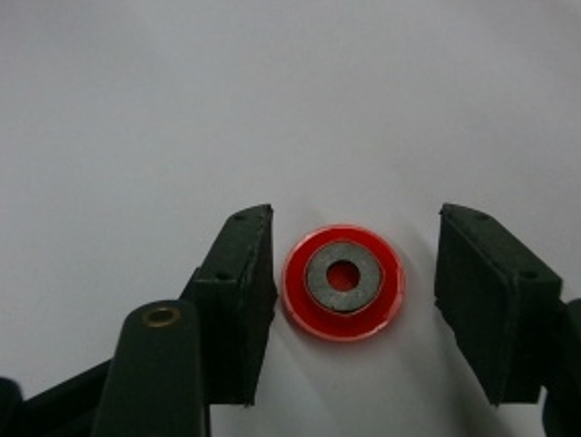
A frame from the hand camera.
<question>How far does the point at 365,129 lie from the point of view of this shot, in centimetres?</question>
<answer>13.2 centimetres</answer>
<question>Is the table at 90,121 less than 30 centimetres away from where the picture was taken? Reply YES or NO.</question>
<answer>YES</answer>
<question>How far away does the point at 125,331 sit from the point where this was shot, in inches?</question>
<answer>2.5 inches</answer>
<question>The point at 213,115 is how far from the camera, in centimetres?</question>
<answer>14.2 centimetres</answer>
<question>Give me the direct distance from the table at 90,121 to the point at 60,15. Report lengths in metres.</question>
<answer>0.061 metres</answer>
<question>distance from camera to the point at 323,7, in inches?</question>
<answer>6.4 inches</answer>
